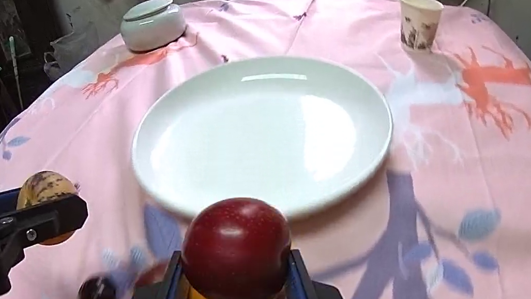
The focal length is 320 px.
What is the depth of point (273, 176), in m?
0.281
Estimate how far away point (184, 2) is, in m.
1.207
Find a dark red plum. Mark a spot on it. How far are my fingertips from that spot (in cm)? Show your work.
Where the fingertips would meet: pixel (241, 267), depth ≈ 12.9 cm
Dark red plum: pixel (238, 253), depth ≈ 10.7 cm
Ahead = object depth − fingertip depth = 10.7 − 12.9 = -2.2 cm
Right of the fingertips ≈ -0.1 cm
Down from the fingertips ≈ -1.1 cm
Total distance = √(ahead² + right² + down²) = √((-2.2)² + (-0.1)² + (-1.1)²) = 2.5 cm
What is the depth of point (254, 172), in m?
0.289
